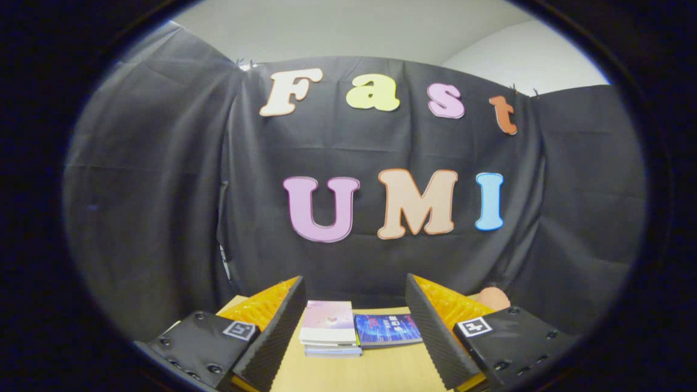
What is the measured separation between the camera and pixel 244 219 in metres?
0.78

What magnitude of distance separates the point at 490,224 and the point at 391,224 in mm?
512

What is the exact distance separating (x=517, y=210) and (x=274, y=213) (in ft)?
3.87

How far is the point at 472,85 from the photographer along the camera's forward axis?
770 millimetres

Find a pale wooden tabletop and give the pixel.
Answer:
[360, 379]

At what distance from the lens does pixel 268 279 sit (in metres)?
0.79

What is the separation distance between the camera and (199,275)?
61.2 centimetres

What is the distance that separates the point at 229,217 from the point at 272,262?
0.30 meters

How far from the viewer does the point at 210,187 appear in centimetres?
70.3

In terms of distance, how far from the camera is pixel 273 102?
80.9cm

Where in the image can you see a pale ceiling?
(355, 20)

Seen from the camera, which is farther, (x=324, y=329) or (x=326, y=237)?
(x=326, y=237)

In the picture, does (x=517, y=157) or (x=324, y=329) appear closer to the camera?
(x=324, y=329)

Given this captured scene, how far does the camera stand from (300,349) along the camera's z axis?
16.10 inches

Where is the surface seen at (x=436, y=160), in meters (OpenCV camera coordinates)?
(0.376, -0.181, 0.786)

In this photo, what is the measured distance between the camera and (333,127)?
31.54 inches

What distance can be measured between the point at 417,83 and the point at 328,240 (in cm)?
93.8

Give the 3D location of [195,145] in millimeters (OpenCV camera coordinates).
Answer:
(-618, -241, 603)
